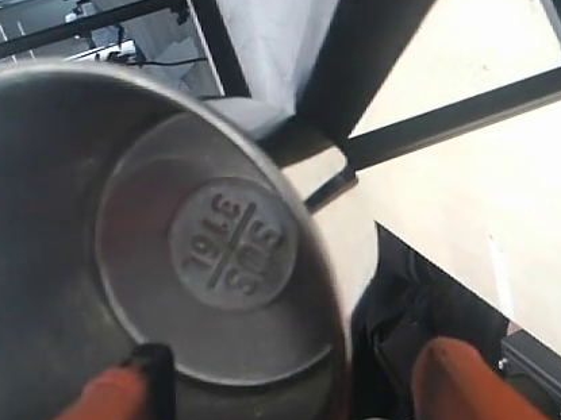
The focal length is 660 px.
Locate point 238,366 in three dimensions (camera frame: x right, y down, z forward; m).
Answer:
(-0.010, 0.037, 0.159)

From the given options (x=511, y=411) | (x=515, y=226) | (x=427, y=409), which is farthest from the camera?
(x=515, y=226)

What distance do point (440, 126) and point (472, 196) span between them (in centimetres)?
25.4

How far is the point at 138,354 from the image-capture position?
0.107 metres

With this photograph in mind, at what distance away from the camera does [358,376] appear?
0.850 metres

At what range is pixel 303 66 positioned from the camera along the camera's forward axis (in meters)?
0.144

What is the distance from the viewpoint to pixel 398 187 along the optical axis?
0.658 meters

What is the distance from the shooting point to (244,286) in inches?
6.15

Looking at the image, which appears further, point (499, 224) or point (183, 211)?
point (499, 224)

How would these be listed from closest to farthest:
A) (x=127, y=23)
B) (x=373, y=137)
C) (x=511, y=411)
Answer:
(x=511, y=411) < (x=373, y=137) < (x=127, y=23)

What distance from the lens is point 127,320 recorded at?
16.2 cm

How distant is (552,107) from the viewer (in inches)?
14.85

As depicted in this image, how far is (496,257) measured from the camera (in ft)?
1.642

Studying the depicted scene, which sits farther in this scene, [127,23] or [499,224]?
[127,23]

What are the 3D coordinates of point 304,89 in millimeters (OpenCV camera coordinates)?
(6, -27, 150)

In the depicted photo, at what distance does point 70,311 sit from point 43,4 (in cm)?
627.8

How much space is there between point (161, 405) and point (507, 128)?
375mm

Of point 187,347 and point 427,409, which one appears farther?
point 187,347

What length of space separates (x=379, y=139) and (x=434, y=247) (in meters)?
0.374

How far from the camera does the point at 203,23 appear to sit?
27.8 centimetres

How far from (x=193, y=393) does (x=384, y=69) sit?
0.087 meters

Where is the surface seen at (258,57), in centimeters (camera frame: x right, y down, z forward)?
(-0.7, -5.3, 23.1)

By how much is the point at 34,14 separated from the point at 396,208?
5.875m
